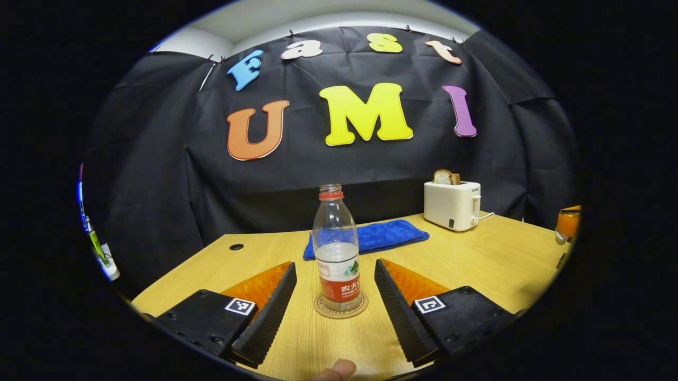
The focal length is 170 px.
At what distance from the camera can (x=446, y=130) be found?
21.36 inches

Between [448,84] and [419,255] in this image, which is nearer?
[419,255]

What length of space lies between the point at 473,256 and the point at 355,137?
0.563 meters

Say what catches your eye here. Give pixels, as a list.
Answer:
- water bottle [337, 248]

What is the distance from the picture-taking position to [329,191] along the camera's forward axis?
0.662 ft

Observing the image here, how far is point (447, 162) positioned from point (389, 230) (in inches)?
16.47

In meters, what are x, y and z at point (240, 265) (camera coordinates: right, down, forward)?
(-0.247, 0.202, 0.345)

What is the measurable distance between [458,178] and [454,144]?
228mm

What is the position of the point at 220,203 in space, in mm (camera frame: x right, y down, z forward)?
(-512, 43, 613)

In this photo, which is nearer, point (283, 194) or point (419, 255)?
point (419, 255)

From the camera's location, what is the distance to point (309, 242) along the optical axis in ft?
1.508

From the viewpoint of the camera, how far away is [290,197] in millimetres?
610

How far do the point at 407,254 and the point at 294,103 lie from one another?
0.720m

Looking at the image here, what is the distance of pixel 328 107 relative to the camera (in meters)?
0.581

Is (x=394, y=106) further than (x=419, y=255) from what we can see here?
Yes

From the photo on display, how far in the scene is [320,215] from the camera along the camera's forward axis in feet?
0.651

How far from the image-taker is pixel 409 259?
316 mm

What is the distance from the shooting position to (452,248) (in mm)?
316
